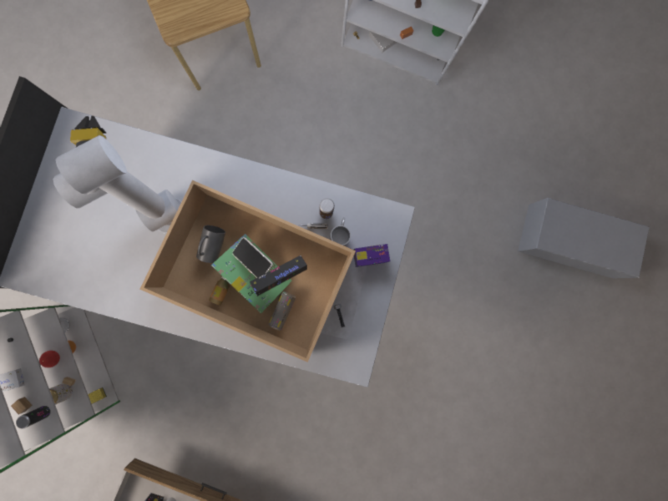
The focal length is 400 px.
Depth ordering question: pixel (177, 93) in front of the can near (326, 208) relative to the camera? Format: JSON
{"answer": false}
How far is the box near (278, 275) from the phone near (252, 258) in m? Format: JSON
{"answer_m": 0.12}
The mug near (210, 244) is less than 0.7 meters from camera, true? Format: JSON
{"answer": false}
distance from camera to pixel (398, 320) in m? Format: JSON
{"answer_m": 2.28}
Is pixel (537, 458) nearer than 3 meters to the camera or not? Format: JSON
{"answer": true}
